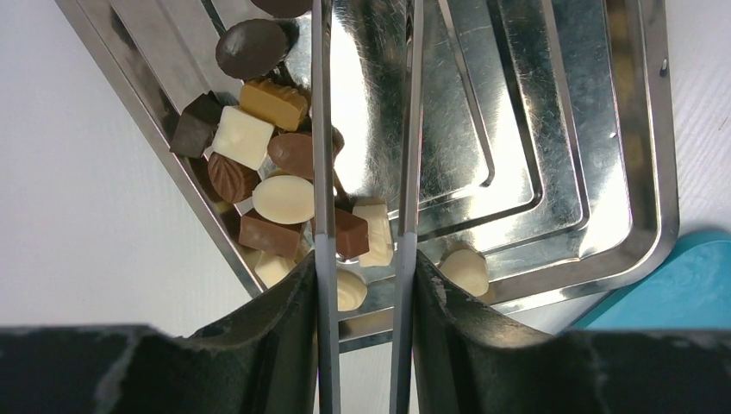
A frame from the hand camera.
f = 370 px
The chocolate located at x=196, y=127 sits 11 centimetres from the gripper's fingertips.
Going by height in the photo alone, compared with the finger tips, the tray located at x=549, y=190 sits higher.
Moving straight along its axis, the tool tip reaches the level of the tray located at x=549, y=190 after 6 centimetres.
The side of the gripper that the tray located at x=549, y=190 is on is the right.
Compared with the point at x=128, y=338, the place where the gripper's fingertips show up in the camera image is higher.
